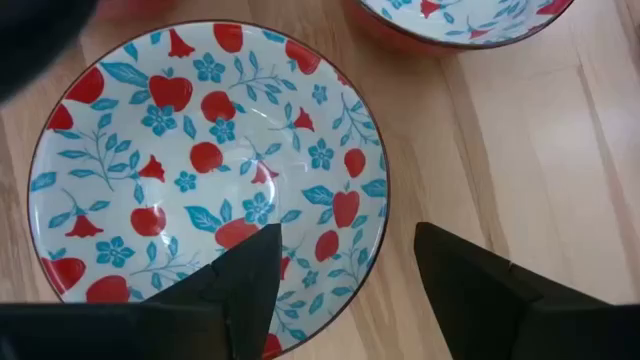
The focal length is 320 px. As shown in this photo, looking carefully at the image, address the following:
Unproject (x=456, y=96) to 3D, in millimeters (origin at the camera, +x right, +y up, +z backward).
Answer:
(74, 47, -176)

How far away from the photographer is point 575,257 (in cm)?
17.5

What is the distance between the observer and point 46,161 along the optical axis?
0.11 m

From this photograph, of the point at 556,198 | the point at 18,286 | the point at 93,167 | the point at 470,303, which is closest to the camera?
the point at 470,303

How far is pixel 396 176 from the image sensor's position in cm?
17.0

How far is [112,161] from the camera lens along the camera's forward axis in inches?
4.98

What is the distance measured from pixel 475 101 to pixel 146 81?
0.528ft

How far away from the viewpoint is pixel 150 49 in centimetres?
11.5

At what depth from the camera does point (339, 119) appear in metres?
0.13

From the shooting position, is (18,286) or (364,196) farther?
(18,286)

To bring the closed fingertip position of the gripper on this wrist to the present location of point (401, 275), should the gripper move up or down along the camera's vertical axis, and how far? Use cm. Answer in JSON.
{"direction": "down", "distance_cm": 2.8}

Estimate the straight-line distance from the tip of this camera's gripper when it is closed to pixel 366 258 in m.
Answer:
0.01

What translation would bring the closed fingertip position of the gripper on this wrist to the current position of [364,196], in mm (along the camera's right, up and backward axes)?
(6, 14, -14)

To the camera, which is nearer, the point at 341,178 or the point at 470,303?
the point at 470,303

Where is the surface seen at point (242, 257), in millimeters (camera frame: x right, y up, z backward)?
(-19, -18, -78)

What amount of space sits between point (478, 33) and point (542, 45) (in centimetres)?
6.1

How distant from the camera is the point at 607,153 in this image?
0.596ft

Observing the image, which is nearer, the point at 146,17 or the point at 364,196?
the point at 364,196

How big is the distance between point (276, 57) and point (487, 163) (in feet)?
0.41

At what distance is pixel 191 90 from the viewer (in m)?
0.13

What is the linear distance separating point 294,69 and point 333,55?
0.06 m

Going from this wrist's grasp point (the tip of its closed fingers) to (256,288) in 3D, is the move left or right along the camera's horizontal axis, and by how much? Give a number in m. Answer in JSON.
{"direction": "left", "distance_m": 0.026}

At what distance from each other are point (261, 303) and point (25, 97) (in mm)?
166

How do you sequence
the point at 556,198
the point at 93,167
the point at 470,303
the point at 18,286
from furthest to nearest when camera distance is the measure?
the point at 556,198 > the point at 18,286 > the point at 93,167 > the point at 470,303

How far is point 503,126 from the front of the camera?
0.18 m

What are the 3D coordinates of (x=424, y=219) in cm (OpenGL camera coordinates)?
(5.4, -1.9, -16.9)

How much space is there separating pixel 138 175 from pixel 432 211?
14.1cm
